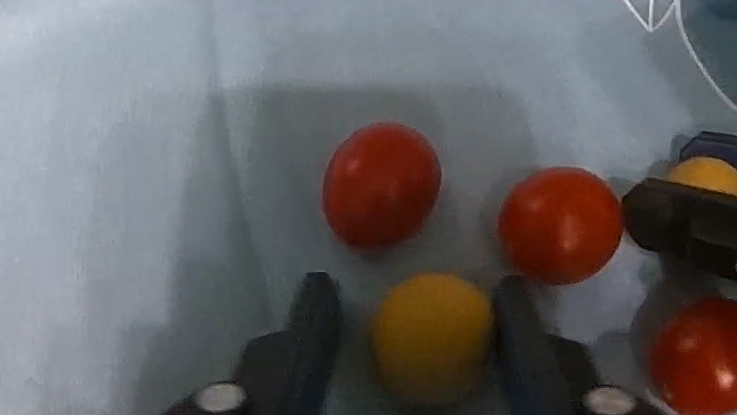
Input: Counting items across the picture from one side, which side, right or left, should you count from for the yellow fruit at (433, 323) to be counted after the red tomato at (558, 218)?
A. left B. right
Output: B
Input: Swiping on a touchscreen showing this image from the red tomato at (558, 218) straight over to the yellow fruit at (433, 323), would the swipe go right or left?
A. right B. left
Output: B
